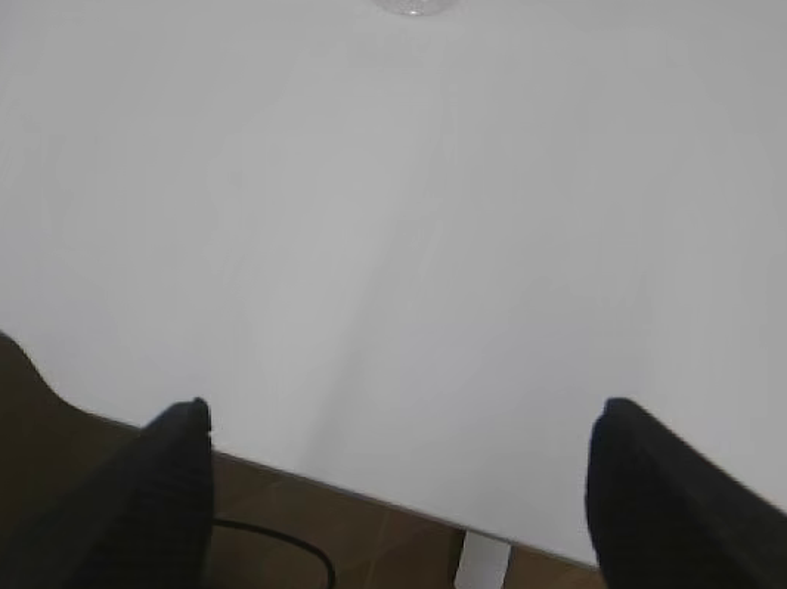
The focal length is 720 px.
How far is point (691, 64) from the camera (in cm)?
40.7
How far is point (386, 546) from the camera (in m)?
1.044
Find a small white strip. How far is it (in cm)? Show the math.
Position in the image: (485, 564)
Edges: (457, 560), (505, 572)
Size in the image = √((505 − 457)² + (572 − 560)²) = 49 px
Real size ≈ 6.8 cm
Depth = focal length × real size ÷ size in the image = 720 × 6.8 ÷ 49 = 99.9 cm
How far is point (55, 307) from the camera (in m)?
0.342
